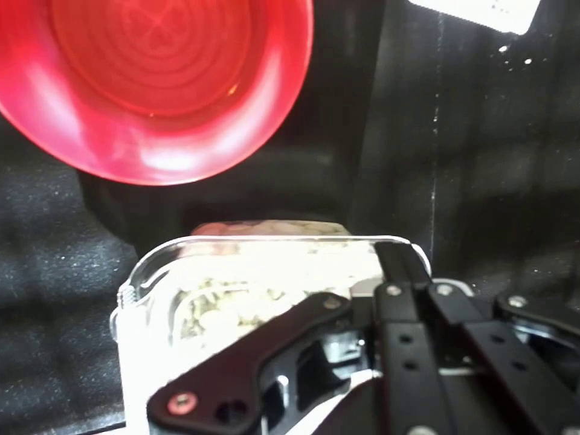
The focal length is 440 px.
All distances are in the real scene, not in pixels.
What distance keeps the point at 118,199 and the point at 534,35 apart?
24.1 cm

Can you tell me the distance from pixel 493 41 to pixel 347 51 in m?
0.08

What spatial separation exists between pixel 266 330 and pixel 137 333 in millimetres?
110

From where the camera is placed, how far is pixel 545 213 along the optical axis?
29.3cm

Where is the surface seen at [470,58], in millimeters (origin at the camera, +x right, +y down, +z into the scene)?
(98, -86, 236)

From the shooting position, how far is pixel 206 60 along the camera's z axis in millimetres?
212

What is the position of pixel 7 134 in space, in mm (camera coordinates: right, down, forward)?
(-130, -38, 213)

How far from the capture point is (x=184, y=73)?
212mm

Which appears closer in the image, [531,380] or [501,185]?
[531,380]

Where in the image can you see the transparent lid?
[289,257]

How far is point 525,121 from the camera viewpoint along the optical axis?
0.851 feet

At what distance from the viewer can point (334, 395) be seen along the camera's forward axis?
0.12 m

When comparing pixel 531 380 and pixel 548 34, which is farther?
pixel 548 34

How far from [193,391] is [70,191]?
0.17 metres

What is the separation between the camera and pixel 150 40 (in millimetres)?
204

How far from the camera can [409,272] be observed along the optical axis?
0.461 feet

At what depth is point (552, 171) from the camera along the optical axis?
0.916 feet

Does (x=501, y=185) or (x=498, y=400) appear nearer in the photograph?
(x=498, y=400)
